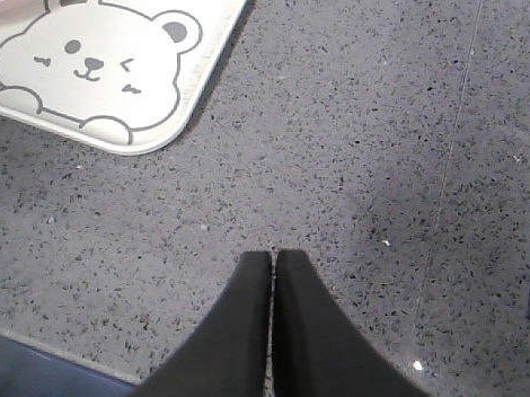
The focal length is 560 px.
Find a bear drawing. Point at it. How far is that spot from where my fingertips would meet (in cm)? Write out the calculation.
Where the fingertips would meet: pixel (277, 291), depth ≈ 12.0 cm
Bear drawing: pixel (96, 63), depth ≈ 33.8 cm
Ahead = object depth − fingertip depth = 33.8 − 12.0 = 21.8 cm
Right of the fingertips ≈ -10.9 cm
Down from the fingertips ≈ -8.4 cm
Straight-line distance = √(ahead² + right² + down²) = √(21.8² + (-10.9)² + (-8.4)²) = 25.8 cm
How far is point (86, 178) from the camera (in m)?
0.302
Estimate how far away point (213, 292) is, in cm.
27.7
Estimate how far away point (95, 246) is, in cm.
28.5
